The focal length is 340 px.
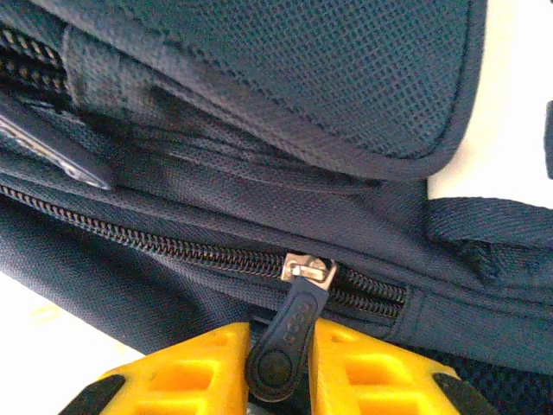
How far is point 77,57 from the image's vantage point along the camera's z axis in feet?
0.205

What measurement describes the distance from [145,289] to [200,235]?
3.0 centimetres

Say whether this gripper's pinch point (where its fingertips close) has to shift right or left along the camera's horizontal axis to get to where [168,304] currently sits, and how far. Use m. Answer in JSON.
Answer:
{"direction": "left", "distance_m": 0.034}

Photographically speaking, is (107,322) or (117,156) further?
(107,322)

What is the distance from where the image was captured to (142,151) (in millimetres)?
81

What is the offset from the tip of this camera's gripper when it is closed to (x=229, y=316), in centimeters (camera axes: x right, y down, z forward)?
(-1.5, -0.2, 1.4)

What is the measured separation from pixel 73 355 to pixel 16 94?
0.584 ft

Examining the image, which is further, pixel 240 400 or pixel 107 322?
pixel 107 322

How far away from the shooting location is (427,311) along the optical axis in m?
0.099

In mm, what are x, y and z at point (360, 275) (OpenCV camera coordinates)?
(24, 18, 95)

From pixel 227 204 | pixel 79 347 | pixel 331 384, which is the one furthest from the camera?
pixel 79 347

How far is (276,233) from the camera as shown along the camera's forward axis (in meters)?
0.088

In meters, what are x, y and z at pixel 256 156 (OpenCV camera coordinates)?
(-0.005, -0.013, 0.077)

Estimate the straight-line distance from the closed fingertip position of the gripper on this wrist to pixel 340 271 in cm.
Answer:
2.5

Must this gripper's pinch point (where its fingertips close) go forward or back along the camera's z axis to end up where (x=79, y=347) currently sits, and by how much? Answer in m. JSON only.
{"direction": "forward", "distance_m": 0.103}

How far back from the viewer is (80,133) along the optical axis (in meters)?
0.077

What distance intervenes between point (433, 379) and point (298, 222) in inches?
1.73

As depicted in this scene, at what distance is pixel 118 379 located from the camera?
0.063 meters

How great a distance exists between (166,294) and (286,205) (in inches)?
2.01

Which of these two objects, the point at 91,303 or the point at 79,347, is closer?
the point at 91,303

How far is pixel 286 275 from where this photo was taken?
0.090m

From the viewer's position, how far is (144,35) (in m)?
0.059

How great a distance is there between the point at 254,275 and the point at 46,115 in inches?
2.50

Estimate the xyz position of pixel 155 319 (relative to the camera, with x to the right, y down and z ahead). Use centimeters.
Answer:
(-3.7, 3.3, 10.4)

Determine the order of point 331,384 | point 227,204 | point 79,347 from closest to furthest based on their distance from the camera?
point 331,384 → point 227,204 → point 79,347

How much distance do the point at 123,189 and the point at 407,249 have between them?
76mm

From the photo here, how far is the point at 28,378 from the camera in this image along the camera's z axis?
20.1cm
